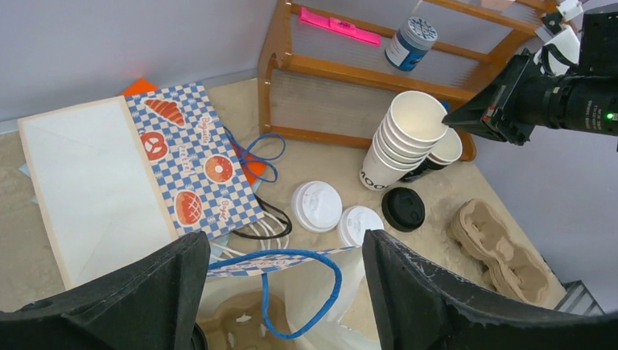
Question: From the camera, how far is the spot at pixel (297, 80), in cm?
Answer: about 72.4 centimetres

Question: what's the gap in depth from the spot at pixel (385, 269) to the spot at pixel (236, 173)
[cm]
Answer: about 43.7 centimetres

Question: Who's farther from the camera here, the spot at pixel (514, 279) or the spot at pixel (519, 126)?
Answer: the spot at pixel (514, 279)

Question: What's the depth to the spot at pixel (148, 155), in cm?
Answer: about 52.5 centimetres

Question: How far into the scene is the spot at pixel (47, 289), counting from the camera, in cm?
Answer: about 43.0 centimetres

